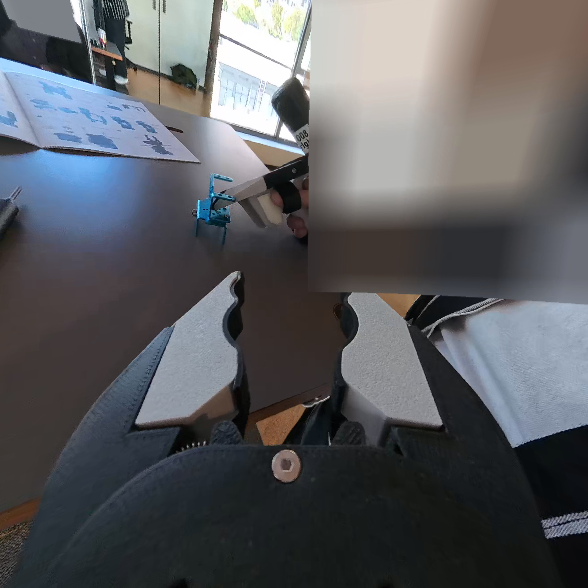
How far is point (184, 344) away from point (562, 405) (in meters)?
0.260

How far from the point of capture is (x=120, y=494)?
4.7 cm

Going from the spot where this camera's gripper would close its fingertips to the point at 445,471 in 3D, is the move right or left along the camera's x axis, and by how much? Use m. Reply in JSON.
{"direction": "right", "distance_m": 0.033}

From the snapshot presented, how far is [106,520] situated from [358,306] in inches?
3.55

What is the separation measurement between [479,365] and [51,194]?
1.499ft

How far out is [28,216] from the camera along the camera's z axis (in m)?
0.225

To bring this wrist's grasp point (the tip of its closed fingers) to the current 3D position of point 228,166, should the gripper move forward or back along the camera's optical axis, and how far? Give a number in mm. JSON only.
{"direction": "forward", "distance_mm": 326}

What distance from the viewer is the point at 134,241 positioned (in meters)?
0.251

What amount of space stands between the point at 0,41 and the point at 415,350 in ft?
8.222

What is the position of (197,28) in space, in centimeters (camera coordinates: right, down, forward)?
(-109.1, -301.2, 280.3)

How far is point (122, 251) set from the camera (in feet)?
0.774

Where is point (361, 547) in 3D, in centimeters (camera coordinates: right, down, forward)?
(1.1, 4.1, 4.0)

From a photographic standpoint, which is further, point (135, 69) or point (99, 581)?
point (135, 69)

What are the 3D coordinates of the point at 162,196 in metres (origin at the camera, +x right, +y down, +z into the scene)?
(-0.173, -0.128, 0.326)

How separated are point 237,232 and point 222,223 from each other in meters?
0.040

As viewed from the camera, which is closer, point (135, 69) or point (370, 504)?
point (370, 504)

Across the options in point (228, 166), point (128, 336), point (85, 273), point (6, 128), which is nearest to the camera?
point (128, 336)

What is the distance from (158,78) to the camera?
3080 mm

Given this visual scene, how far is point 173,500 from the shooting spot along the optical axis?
0.046 meters

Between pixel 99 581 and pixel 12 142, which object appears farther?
pixel 12 142

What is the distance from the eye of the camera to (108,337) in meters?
0.176

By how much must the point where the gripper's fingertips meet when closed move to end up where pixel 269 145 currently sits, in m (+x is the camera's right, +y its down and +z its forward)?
(-0.354, -2.092, 3.357)

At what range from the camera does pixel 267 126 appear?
3598mm

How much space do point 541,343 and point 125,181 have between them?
47.9 cm

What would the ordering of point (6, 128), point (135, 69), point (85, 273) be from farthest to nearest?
point (135, 69), point (6, 128), point (85, 273)

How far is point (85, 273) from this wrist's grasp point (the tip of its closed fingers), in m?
0.180

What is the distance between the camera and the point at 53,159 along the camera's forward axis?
0.980 ft
